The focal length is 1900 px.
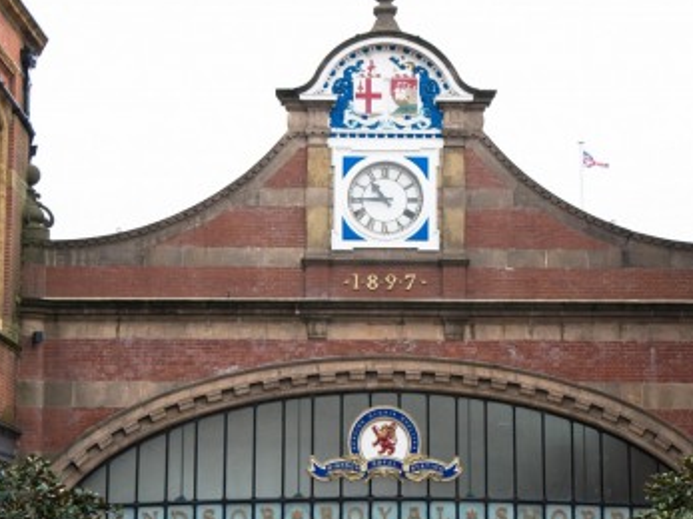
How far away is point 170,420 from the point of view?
113ft

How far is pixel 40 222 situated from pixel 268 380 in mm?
5344

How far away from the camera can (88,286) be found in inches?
1392

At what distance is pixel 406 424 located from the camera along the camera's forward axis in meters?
34.7

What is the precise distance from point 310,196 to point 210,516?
6217mm

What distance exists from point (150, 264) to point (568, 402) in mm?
8145

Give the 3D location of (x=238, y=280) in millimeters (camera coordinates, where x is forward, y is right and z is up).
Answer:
(35216, -1999, -391)

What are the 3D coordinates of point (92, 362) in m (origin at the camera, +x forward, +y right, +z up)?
(34.91, -4.66, -1.89)

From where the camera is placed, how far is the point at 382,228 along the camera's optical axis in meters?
35.5

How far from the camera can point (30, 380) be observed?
34.8 meters

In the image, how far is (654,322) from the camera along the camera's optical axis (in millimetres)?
35146

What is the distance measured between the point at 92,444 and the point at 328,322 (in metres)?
4.81

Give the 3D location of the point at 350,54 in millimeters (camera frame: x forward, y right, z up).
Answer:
(35730, 77, 3836)

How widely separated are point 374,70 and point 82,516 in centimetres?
1550

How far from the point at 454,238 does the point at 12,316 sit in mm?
8250

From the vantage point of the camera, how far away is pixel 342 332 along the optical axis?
34.8 meters

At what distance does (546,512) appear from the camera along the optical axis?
114 feet

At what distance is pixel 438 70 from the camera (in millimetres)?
35715
